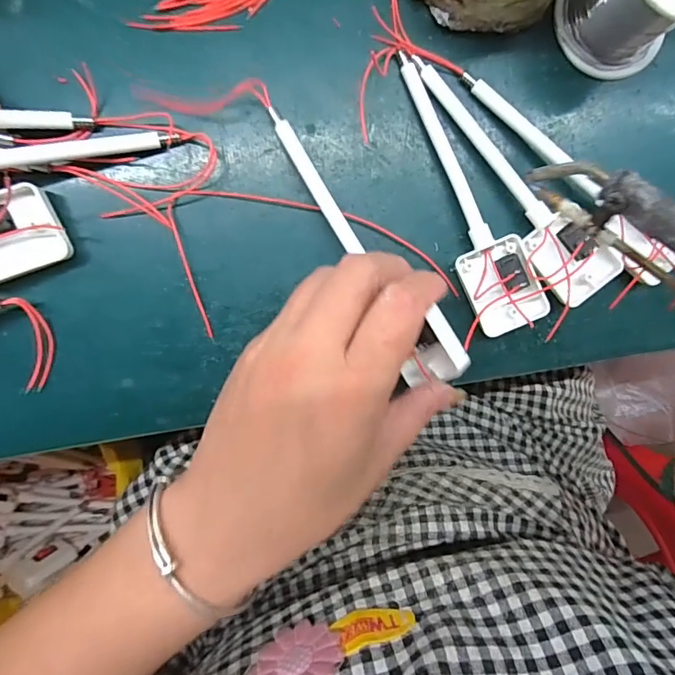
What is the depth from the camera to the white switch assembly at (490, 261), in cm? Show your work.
Edges: (398, 54), (526, 325)
Real span across the line of sight ≈ 16.1 cm
Span in pixels = sqrt((526 - 398)^2 + (325 - 54)^2) = 300 px
Focal length ≈ 480 px
Distance = focal length * real span / span in pixels = 480 * 16.1 / 300 = 25.8 cm
